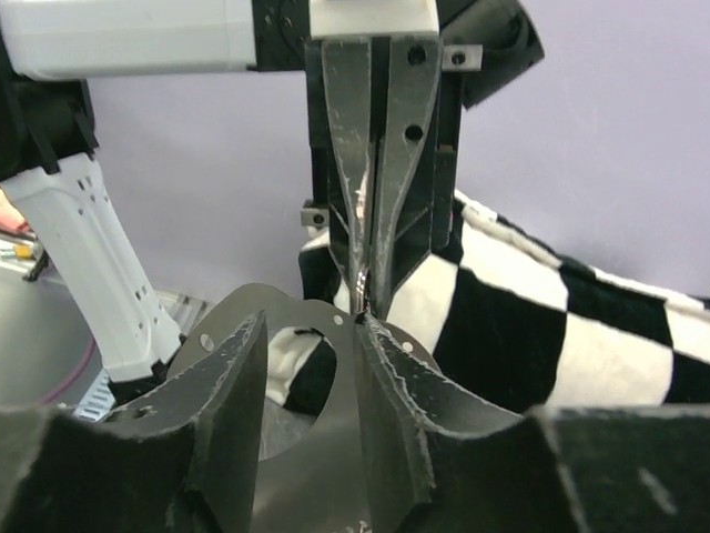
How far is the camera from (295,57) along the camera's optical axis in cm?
28.4

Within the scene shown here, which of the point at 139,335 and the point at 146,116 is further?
the point at 146,116

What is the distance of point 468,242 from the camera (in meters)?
0.602

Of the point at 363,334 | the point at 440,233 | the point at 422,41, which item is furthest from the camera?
the point at 440,233

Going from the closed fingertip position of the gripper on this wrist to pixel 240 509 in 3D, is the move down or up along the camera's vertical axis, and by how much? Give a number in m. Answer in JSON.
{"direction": "down", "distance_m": 0.032}

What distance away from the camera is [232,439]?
8.7 cm

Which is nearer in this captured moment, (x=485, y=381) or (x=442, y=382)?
(x=442, y=382)

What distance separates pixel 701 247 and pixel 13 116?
86.6 centimetres

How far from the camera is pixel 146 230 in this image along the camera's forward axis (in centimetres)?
71.8

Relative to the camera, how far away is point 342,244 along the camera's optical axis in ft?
0.786

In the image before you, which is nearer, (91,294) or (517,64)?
(517,64)

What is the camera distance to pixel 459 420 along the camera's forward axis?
71 millimetres

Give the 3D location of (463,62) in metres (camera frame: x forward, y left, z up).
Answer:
(0.221, -0.048, 0.092)

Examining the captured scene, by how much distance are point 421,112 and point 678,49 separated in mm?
597

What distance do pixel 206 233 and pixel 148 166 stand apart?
130 mm

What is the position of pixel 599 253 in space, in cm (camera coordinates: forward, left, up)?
(74.8, -36.4, 1.9)

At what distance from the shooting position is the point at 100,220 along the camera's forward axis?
382 mm

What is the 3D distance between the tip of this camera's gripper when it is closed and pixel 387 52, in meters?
0.127

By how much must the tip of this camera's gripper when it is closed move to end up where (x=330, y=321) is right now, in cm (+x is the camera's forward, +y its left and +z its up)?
(3.6, -0.4, -0.4)

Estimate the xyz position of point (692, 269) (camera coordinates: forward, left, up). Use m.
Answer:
(0.762, -0.507, -0.004)

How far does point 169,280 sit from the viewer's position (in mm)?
759

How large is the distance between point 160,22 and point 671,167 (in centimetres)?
68.5

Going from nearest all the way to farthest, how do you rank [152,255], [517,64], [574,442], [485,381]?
[574,442] → [517,64] → [485,381] → [152,255]

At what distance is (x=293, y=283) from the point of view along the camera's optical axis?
0.764 meters

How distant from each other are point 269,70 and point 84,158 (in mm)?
191

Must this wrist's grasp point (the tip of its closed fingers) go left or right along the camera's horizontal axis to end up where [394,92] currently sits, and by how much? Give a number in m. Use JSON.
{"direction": "right", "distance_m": 0.030}

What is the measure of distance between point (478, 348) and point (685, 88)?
430 mm
